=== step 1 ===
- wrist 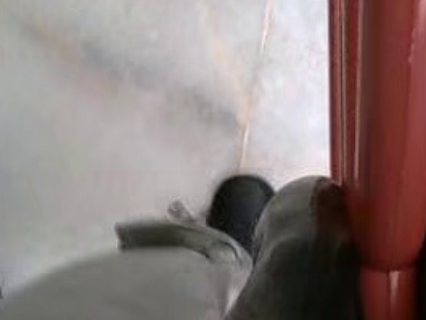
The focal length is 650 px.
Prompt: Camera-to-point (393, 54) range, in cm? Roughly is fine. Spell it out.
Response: Six centimetres.

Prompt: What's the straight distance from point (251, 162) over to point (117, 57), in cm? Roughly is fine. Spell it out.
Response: Seventeen centimetres.

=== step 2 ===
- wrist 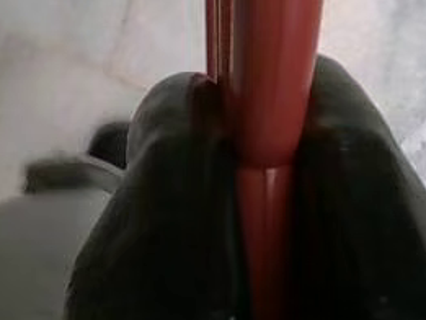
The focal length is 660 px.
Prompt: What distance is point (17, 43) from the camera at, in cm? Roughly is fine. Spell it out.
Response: Sixty centimetres.

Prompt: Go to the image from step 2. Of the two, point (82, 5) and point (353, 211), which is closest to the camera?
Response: Point (353, 211).

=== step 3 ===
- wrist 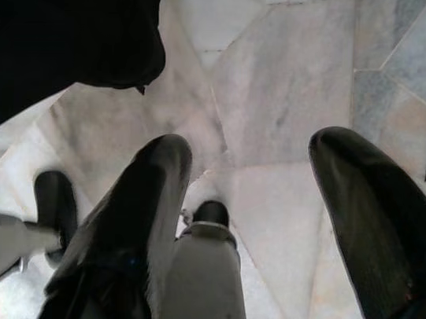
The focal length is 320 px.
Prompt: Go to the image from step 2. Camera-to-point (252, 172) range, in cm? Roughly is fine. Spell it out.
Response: Seven centimetres.

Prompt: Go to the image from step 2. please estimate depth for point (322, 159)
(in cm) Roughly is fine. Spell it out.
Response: Seven centimetres.

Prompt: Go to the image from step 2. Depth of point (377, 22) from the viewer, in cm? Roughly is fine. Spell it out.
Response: Sixty-three centimetres.

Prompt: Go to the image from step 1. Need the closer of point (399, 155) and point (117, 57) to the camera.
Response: Point (399, 155).

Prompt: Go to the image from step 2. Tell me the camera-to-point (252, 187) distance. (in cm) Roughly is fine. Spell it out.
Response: Seven centimetres.

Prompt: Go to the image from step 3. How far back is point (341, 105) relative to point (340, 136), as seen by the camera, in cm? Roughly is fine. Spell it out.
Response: Fifty-four centimetres.

